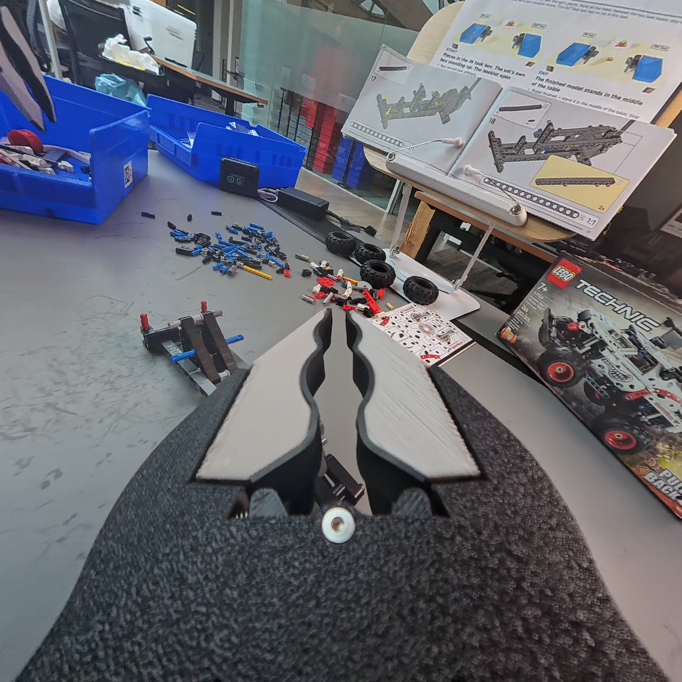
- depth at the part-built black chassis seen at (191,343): 21 centimeters
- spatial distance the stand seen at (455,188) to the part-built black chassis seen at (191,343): 37 centimeters
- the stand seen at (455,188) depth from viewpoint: 38 centimeters
